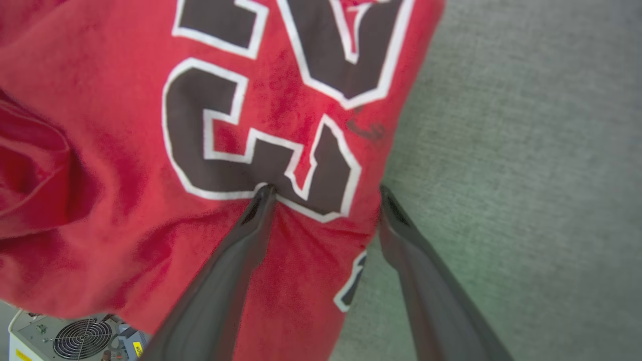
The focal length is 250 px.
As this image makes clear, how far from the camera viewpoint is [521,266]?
8.8 centimetres

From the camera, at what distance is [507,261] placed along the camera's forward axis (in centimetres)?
8.9

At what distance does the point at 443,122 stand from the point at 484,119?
0.043 ft

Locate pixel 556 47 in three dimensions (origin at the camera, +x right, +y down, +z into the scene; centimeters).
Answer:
(7.5, -4.1, 7.3)

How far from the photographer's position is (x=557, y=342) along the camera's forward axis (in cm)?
9.2

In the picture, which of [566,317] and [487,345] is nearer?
[487,345]

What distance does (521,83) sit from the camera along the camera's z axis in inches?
3.04

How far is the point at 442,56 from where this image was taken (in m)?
0.081

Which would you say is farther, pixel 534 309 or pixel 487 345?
pixel 534 309

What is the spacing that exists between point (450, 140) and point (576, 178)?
0.043 metres

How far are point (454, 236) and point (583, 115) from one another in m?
0.057

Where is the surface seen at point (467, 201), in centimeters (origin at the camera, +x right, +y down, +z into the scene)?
(5.4, 0.9, 8.8)

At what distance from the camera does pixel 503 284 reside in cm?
9.1

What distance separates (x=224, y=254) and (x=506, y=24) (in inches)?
4.47

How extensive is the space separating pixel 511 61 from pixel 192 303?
0.385 ft

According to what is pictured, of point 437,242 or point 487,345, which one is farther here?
point 437,242

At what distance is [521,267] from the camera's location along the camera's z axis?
0.088 meters

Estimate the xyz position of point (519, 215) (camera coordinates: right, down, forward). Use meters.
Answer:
(0.071, 0.014, 0.085)

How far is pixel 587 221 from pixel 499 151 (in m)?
0.040

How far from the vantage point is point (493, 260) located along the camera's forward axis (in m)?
0.090

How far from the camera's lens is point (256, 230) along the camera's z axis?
81 millimetres
